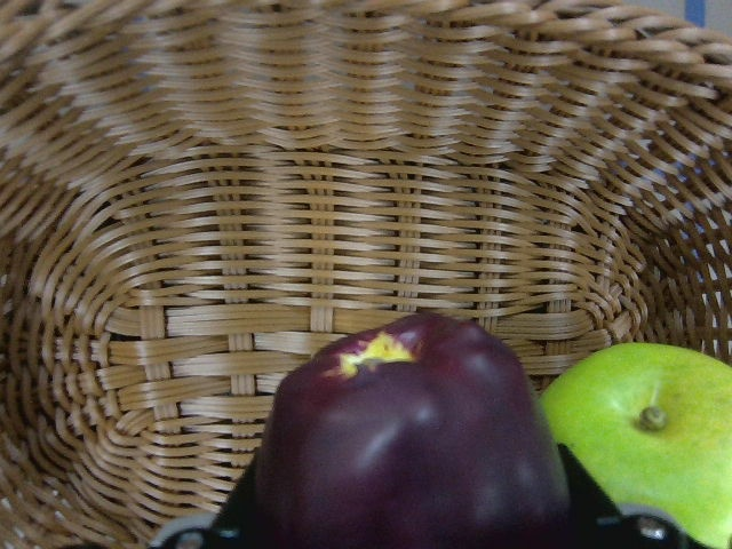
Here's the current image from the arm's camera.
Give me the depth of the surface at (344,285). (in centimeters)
21.0 cm
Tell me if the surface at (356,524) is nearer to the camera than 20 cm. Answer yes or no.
yes
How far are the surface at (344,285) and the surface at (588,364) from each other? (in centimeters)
9.7 cm
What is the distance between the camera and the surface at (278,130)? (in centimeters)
19.8 cm
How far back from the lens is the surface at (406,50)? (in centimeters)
16.9 cm
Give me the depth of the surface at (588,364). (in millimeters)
200 mm
